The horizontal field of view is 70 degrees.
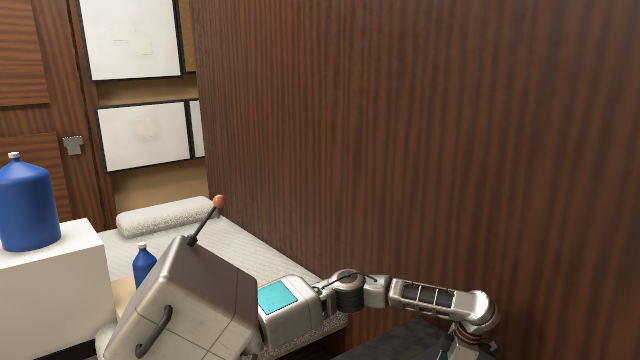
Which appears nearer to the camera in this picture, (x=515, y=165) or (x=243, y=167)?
(x=515, y=165)

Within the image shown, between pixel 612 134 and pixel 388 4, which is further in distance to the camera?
pixel 388 4

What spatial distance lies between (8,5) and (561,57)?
314.0 cm

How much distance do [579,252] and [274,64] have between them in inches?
58.92

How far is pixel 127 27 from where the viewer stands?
320.5 cm

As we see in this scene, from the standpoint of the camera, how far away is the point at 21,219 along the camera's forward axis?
5.457 feet

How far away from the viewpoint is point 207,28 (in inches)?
104.60

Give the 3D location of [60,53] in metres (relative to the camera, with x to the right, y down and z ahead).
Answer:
(-1.737, -0.846, 3.038)

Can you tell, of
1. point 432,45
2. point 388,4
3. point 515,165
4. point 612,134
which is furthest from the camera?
point 388,4

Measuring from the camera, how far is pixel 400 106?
150.7 centimetres

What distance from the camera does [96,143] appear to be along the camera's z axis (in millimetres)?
3269

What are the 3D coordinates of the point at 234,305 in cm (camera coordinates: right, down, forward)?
(-13.2, 19.3, 69.9)

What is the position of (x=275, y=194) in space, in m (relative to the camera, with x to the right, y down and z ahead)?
(-0.230, 0.075, 2.344)

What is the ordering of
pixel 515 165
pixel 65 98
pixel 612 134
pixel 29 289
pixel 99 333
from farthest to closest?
pixel 65 98 → pixel 99 333 → pixel 29 289 → pixel 515 165 → pixel 612 134

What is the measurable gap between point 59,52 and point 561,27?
121.22 inches

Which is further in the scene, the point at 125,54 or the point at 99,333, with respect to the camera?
the point at 125,54

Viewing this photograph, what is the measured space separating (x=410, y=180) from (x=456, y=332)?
0.543 metres

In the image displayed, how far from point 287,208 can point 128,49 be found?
6.191 ft

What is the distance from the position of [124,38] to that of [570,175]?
306.5 cm

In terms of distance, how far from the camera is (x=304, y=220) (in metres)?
2.153

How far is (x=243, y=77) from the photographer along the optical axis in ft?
7.862

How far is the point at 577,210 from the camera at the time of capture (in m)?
1.092

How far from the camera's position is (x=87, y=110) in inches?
126.04
